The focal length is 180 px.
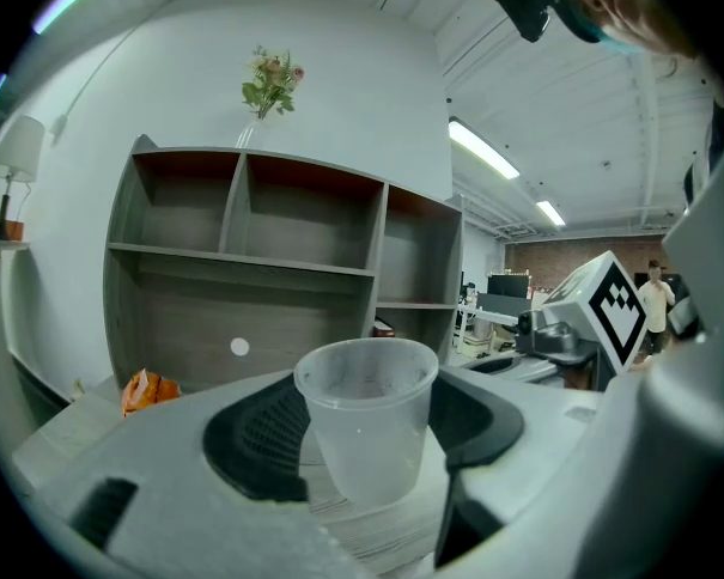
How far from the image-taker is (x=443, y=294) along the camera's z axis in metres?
0.512

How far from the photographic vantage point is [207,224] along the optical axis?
0.348 metres

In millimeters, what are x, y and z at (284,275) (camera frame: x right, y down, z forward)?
(-192, -34, 425)

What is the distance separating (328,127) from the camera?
42.3 cm

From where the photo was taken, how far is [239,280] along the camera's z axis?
0.391m

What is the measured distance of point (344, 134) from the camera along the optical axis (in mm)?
442

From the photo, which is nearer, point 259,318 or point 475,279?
point 259,318

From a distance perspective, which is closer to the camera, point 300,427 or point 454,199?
point 300,427

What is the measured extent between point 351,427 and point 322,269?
0.996 ft

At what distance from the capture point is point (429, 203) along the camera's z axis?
0.442 m

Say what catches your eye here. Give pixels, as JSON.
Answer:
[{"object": "cup", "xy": [367, 398]}]

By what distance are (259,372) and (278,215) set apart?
0.420 metres

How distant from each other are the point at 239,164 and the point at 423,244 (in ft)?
1.769

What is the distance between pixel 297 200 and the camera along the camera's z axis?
1.395 feet

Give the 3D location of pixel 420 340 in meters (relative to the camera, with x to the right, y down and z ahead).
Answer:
(0.199, 0.174, 0.590)

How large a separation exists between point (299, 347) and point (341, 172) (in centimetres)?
44.3

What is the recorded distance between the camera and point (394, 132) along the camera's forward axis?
0.502 meters

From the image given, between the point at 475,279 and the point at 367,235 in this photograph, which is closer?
the point at 367,235
